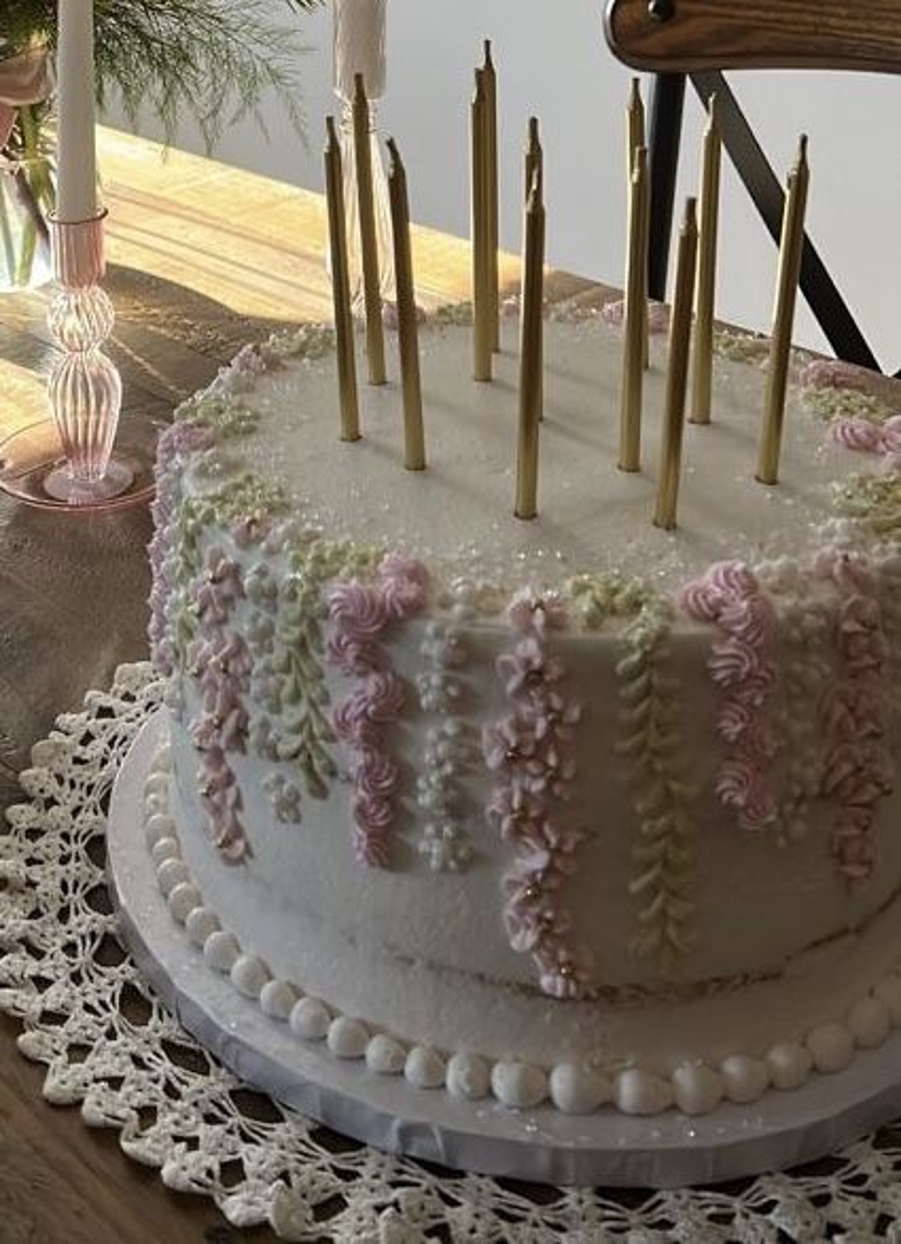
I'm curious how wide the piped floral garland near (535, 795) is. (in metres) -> 0.021 m
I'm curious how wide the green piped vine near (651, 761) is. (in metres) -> 0.015 m
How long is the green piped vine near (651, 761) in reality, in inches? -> 4.1 in
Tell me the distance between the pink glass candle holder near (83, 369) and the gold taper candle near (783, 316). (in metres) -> 0.381 m
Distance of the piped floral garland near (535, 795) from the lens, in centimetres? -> 73.3 cm
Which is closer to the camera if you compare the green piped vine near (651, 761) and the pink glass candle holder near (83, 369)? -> the green piped vine
